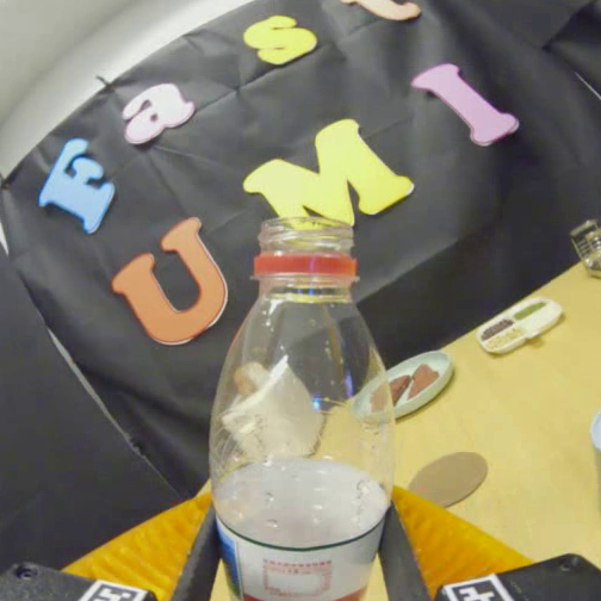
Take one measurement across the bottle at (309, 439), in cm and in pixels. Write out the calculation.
Real size ≈ 5.2 cm
Edge pixels: (210, 439), (391, 439)
Apparent size = 391 - 210 = 181 px
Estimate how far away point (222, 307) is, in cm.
97.7
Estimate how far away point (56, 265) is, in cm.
104.9
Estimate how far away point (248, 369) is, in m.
0.103
